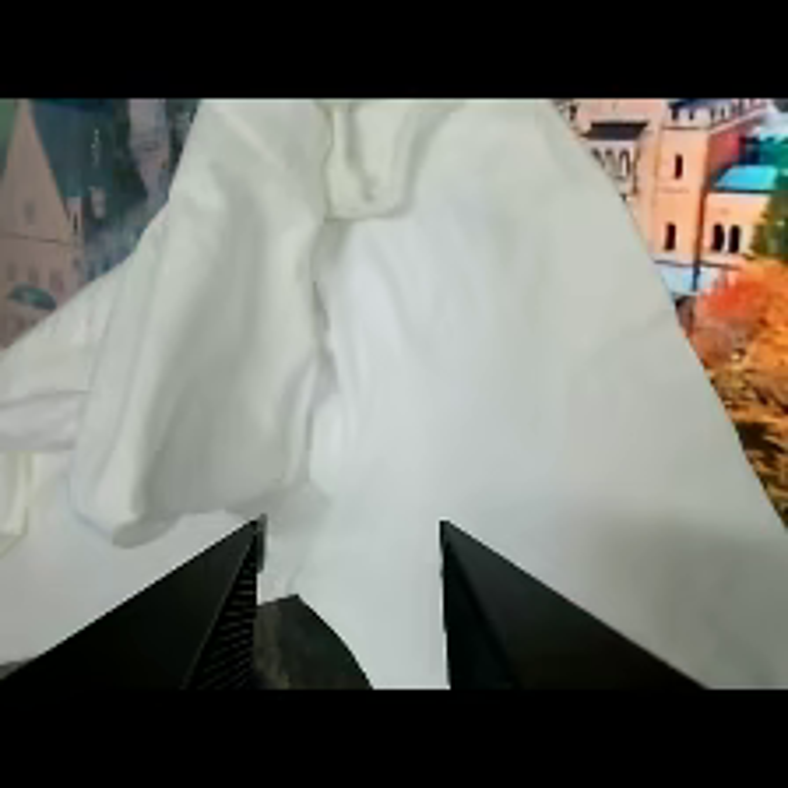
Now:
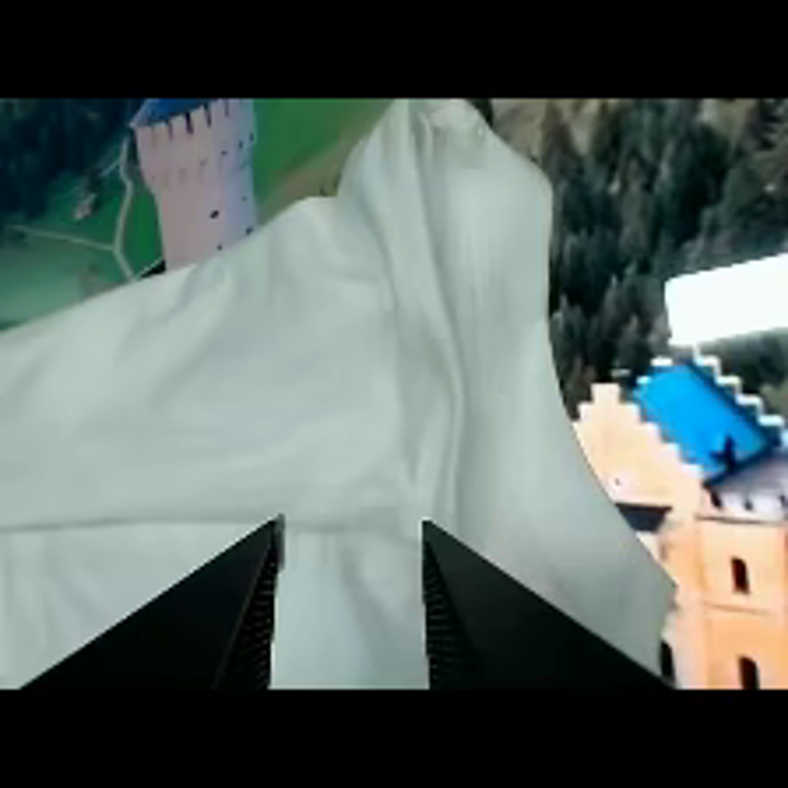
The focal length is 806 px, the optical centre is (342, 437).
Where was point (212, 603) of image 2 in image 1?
on the gripper
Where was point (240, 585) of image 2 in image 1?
on the gripper
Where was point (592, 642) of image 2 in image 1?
on the gripper
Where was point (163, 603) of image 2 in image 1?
on the gripper
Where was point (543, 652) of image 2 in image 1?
on the gripper
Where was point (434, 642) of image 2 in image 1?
on the gripper
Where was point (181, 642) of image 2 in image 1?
on the gripper
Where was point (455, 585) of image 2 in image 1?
on the gripper
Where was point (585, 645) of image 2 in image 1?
on the gripper
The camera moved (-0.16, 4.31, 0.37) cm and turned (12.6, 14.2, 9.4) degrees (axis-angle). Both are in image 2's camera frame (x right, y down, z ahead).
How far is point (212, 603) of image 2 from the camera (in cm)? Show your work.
Same point in image 1: it moves with the camera, so can't triangulate
Depth ≈ 12.3 cm
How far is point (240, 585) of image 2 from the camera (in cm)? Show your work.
Same point in image 1: it moves with the camera, so can't triangulate
Depth ≈ 13.1 cm
